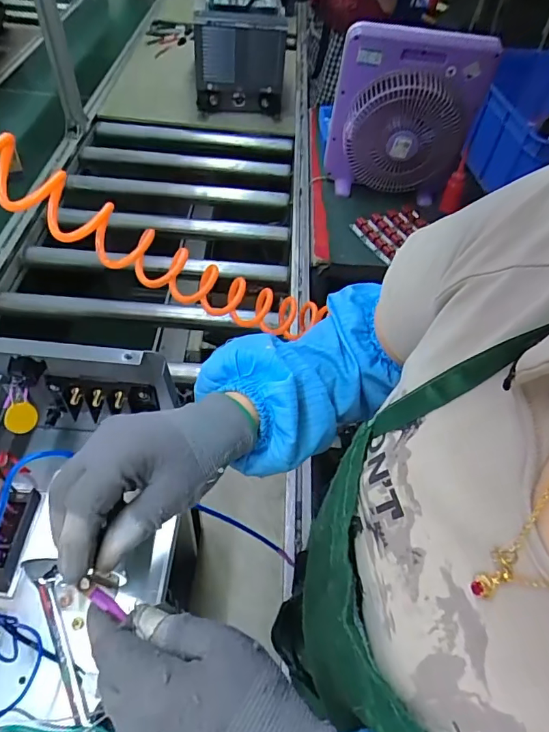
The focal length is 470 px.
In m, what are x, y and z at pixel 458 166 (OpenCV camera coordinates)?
(0.417, -0.452, 1.065)

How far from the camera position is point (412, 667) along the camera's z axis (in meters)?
0.23

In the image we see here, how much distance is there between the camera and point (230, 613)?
61.6 cm

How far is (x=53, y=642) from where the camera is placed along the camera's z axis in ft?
1.20

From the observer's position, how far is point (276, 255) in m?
1.20

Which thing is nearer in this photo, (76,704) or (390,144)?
(76,704)

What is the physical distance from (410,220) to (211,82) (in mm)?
747

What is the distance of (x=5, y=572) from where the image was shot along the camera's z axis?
1.265ft

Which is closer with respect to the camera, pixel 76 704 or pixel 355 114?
pixel 76 704

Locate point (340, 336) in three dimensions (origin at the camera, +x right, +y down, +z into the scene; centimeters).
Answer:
(5.5, -2.4, 39.1)

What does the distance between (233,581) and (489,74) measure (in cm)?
104.9

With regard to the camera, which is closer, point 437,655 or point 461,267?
point 437,655

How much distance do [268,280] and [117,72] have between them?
1048mm

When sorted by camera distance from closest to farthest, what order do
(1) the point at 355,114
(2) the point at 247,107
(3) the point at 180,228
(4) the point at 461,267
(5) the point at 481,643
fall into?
(5) the point at 481,643
(4) the point at 461,267
(1) the point at 355,114
(3) the point at 180,228
(2) the point at 247,107

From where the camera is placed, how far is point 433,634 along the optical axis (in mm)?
222

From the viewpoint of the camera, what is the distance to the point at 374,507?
265mm

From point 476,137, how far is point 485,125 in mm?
29

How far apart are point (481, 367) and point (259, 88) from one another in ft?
4.62

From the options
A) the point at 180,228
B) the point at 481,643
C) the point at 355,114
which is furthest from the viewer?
the point at 180,228

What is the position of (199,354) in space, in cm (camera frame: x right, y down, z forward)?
(-18.0, -2.7, 113.3)

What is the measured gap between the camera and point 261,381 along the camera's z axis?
34.6 centimetres

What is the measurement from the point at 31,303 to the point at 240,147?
0.79 m

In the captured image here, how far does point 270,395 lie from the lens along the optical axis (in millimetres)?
336
